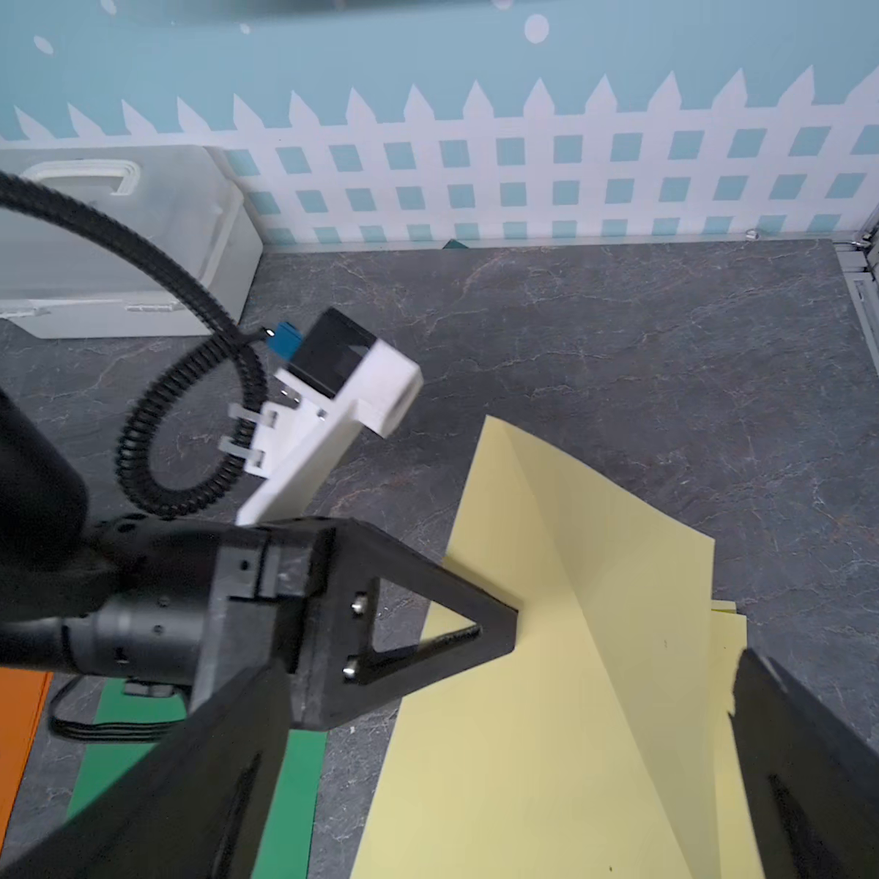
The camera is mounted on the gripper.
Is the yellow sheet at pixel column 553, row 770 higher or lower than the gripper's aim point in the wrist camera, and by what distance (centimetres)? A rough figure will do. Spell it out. down: eleven centimetres
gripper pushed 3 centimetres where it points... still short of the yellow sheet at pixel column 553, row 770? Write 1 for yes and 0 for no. 1
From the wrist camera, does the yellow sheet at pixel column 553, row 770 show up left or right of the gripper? right
